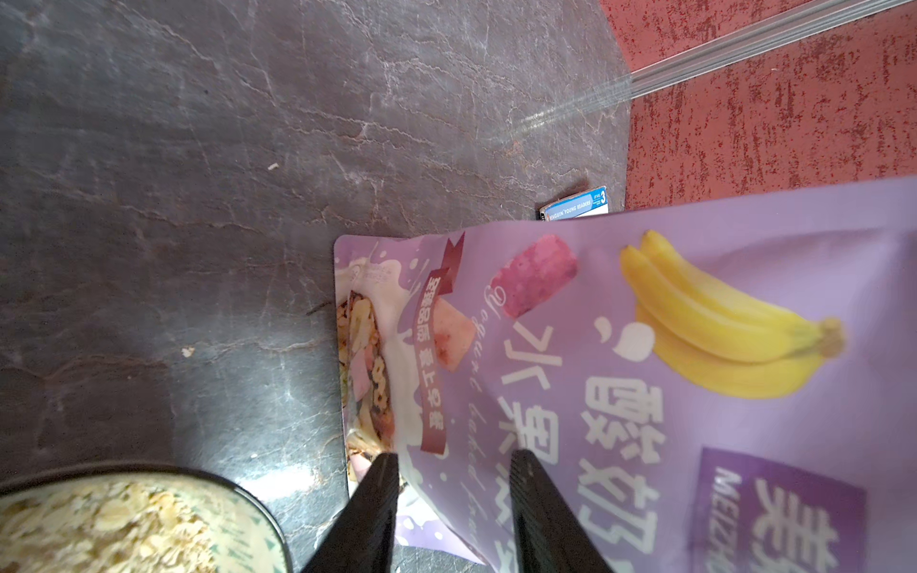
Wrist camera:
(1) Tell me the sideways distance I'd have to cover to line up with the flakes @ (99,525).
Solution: 10.4 cm left.
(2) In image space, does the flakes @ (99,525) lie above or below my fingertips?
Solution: Below.
